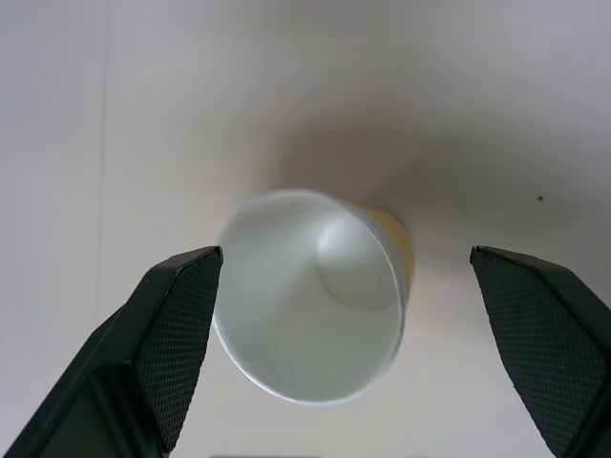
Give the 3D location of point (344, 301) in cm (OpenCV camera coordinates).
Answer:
(2.1, 3.8, 20.6)

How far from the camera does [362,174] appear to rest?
7.99 inches

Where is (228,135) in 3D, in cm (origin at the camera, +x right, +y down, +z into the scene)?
(-4.9, -6.1, 23.9)

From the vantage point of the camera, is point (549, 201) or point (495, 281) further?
point (549, 201)

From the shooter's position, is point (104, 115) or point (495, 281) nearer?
point (495, 281)

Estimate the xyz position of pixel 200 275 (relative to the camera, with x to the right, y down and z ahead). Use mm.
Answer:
(-25, 10, 87)

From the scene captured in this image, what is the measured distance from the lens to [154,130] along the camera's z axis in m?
0.271

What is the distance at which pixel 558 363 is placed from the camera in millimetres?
69

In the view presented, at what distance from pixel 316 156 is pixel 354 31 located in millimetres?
68

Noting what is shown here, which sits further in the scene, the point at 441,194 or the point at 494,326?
the point at 441,194

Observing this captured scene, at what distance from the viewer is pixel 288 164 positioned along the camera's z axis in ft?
0.729

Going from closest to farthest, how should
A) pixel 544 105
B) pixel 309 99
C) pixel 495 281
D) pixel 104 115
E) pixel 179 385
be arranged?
pixel 179 385 < pixel 495 281 < pixel 544 105 < pixel 309 99 < pixel 104 115

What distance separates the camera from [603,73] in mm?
154

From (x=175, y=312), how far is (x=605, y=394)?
74 mm

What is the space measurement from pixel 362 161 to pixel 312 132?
34 mm

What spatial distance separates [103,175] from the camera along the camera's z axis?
0.995 ft

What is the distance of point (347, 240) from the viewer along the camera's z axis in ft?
0.662

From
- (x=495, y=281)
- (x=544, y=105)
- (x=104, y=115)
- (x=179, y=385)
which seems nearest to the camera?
(x=179, y=385)

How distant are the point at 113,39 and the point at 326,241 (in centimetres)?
22.7

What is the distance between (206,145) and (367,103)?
0.111m

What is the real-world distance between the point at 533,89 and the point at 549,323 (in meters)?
0.136

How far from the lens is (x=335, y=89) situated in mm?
203

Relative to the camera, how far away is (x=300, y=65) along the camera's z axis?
0.210 m
